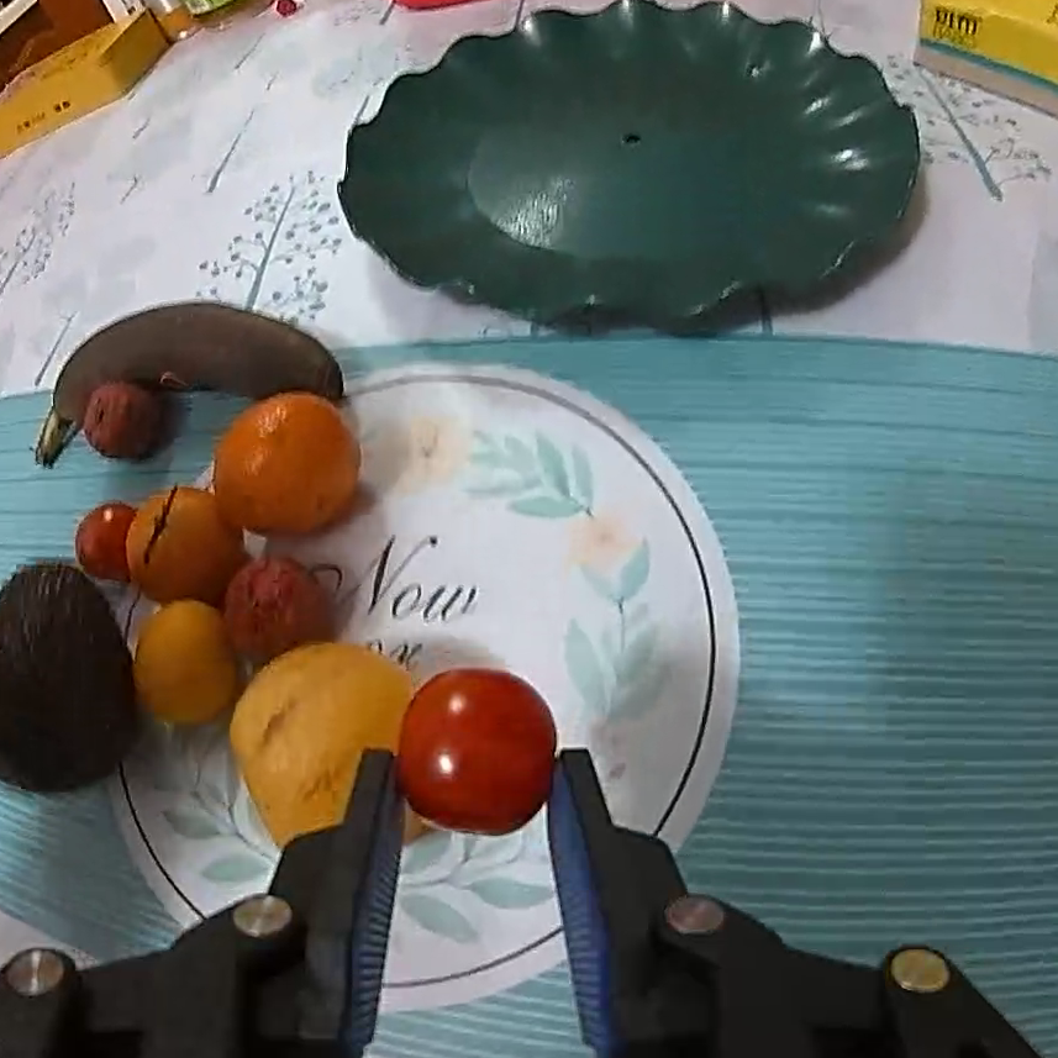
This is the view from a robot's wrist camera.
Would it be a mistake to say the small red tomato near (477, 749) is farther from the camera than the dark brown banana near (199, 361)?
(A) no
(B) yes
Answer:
(B) yes
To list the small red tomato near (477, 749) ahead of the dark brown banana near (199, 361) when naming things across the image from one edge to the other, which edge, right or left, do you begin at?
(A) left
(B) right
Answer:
(B) right
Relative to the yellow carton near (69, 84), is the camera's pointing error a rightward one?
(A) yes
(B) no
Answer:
(A) yes
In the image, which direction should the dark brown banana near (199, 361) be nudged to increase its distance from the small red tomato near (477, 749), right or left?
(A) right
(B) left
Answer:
(B) left
